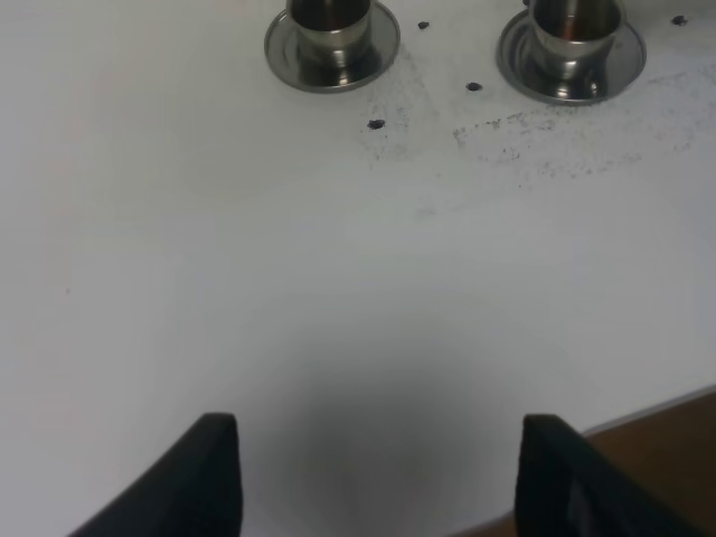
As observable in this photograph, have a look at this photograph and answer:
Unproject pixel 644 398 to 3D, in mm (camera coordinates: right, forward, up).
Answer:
(144, 351, -65)

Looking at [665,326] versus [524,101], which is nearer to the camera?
[665,326]

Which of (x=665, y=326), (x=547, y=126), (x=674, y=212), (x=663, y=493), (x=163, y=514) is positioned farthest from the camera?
(x=547, y=126)

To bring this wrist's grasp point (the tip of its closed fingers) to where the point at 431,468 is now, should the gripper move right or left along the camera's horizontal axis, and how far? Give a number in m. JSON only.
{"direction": "right", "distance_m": 0.030}

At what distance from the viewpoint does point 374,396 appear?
1.183ft

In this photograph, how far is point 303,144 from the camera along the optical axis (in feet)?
1.482

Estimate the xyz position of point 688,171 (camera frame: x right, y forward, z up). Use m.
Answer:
(0.198, 0.419, 0.062)

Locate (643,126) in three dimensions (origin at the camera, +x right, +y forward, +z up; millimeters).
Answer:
(179, 439, 93)

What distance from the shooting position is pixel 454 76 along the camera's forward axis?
47.2 cm

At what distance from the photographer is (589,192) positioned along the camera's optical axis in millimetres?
416

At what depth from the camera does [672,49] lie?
47.0 centimetres

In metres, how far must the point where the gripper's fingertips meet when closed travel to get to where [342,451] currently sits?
0.232

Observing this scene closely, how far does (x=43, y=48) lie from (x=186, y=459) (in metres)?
0.508

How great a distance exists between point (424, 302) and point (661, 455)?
142 mm

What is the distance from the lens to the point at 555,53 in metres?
0.437

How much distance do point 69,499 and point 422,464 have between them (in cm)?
17.8

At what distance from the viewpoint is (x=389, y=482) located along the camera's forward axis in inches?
13.31

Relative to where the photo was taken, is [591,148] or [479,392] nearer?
[479,392]

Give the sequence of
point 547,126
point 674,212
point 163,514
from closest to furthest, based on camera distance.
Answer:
point 163,514 → point 674,212 → point 547,126

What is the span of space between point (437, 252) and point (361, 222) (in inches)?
2.02

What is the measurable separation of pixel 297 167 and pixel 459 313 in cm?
14.7

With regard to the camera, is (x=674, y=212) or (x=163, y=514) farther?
(x=674, y=212)

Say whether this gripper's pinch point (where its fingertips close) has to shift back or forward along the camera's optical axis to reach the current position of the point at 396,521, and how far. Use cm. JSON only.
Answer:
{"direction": "forward", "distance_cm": 20.5}

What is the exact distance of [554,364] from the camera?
1.191ft

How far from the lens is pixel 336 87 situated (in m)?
0.468

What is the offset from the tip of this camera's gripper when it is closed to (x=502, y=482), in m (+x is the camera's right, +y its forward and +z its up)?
(0.065, 0.211, -0.073)

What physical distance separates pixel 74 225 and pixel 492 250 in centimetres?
26.1
